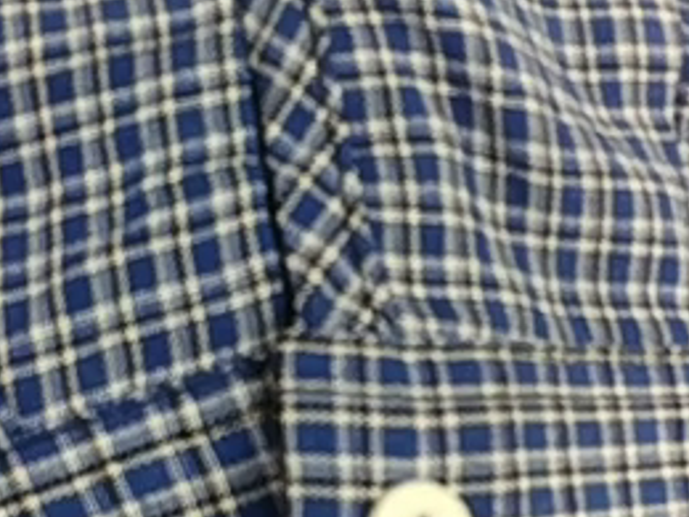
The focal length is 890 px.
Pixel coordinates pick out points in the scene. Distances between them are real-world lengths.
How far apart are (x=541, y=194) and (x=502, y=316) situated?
0.057ft

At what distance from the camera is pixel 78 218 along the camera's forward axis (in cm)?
9.9

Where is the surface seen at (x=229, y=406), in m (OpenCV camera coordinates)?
(-0.013, 0.016, 0.097)

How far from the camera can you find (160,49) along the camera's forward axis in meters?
0.106

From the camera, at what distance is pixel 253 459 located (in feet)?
0.313

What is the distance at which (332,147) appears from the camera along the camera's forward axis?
0.340 feet

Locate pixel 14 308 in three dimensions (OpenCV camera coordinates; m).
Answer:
(-0.037, 0.005, 0.095)

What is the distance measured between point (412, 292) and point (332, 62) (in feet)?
0.097

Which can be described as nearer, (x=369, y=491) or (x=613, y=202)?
(x=369, y=491)

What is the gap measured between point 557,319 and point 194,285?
0.043 meters

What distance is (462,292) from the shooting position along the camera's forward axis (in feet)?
0.336

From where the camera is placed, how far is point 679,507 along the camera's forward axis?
10.1cm

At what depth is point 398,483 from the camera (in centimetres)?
9.1

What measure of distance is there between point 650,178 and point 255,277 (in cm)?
5.4

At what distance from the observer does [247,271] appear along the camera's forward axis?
0.102 meters

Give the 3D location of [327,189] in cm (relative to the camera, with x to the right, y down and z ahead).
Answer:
(-0.2, -0.8, 10.2)

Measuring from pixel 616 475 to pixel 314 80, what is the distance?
59 millimetres

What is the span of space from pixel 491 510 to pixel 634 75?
6.7 centimetres

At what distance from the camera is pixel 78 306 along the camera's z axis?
97mm
